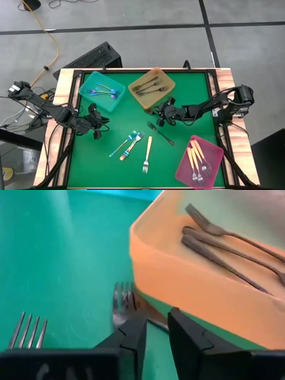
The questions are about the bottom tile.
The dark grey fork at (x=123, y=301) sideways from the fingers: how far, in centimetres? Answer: 2.7 centimeters to the left
